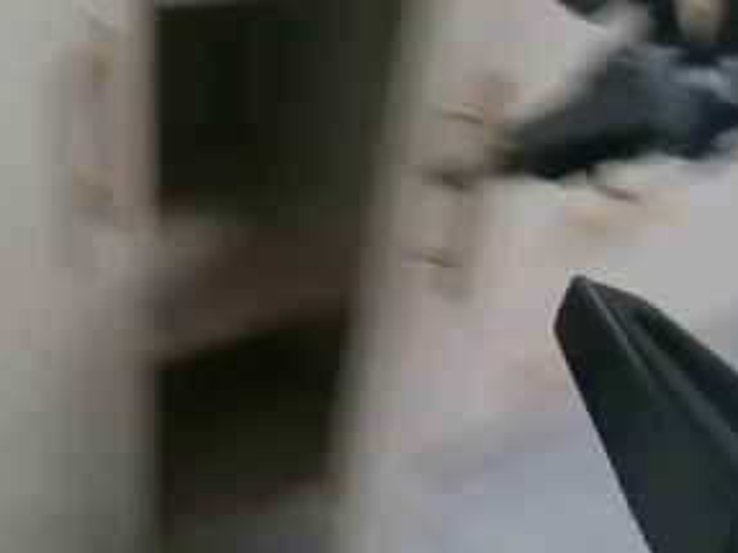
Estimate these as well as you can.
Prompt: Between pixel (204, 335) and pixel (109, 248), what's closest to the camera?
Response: Pixel (109, 248)

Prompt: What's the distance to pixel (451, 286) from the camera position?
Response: Roughly 94.5 cm

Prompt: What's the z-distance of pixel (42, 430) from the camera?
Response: Roughly 62.5 cm

